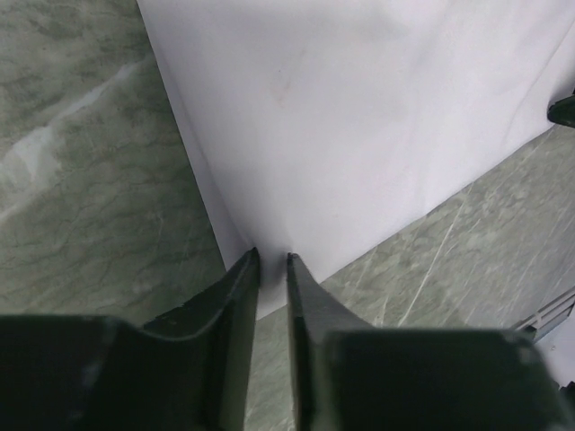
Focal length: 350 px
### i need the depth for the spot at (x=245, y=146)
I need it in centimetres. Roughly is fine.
about 13 centimetres

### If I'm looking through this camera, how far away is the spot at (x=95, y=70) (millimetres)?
about 104 millimetres

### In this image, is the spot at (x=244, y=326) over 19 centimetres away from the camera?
no

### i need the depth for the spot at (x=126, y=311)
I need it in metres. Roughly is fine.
about 0.14 metres

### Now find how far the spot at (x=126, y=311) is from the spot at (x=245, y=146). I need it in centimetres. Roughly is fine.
about 8 centimetres

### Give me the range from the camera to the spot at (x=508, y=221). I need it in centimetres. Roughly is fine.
about 32 centimetres

